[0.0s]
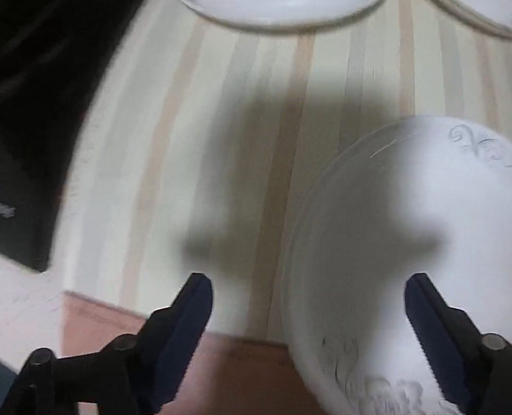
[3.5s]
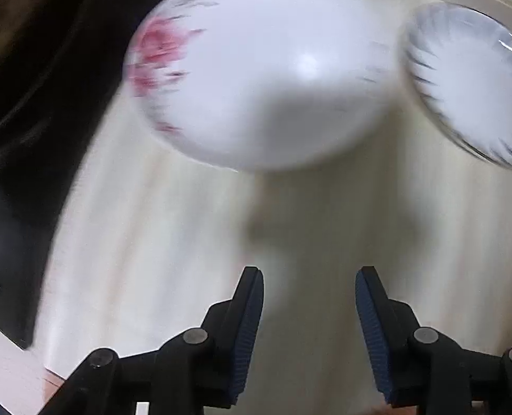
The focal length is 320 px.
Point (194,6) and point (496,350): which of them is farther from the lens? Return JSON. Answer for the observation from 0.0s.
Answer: {"result": "point (194,6)"}
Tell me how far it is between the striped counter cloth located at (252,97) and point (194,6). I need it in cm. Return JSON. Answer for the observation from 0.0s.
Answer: {"result_cm": 9.6}
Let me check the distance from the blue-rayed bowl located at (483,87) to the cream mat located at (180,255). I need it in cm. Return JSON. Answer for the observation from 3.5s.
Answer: {"result_cm": 32.4}
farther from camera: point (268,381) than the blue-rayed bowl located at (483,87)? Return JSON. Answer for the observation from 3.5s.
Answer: {"result": false}
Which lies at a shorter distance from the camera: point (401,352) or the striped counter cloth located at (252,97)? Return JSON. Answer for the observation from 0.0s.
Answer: {"result": "point (401,352)"}
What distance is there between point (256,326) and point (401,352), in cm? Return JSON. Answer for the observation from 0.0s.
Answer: {"result_cm": 8.9}
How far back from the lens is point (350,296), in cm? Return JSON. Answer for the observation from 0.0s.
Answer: {"result_cm": 17.3}
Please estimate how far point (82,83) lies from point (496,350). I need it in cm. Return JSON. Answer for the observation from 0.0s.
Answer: {"result_cm": 28.4}
